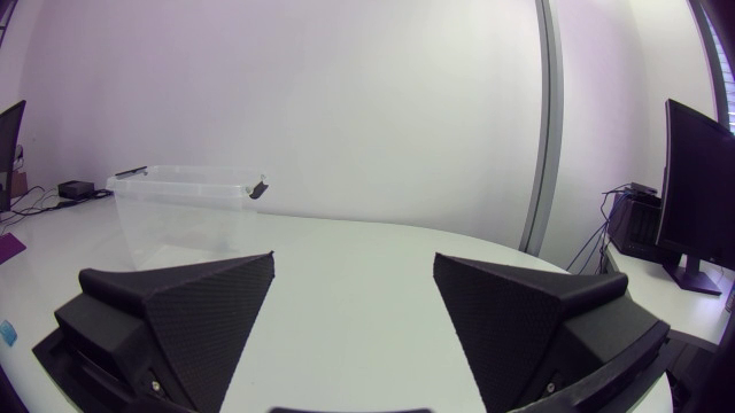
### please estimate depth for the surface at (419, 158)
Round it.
0.79 meters

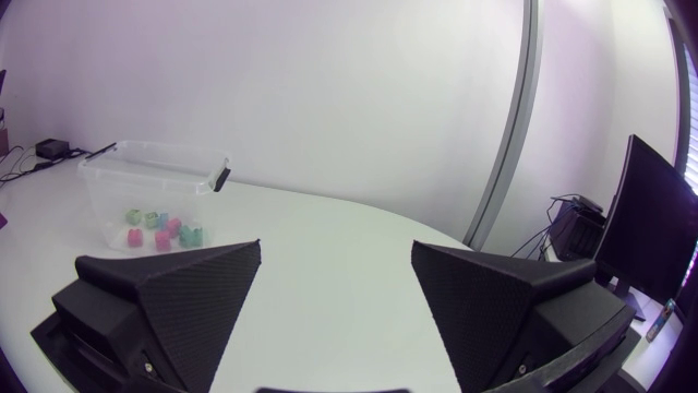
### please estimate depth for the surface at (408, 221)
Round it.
0.76 meters

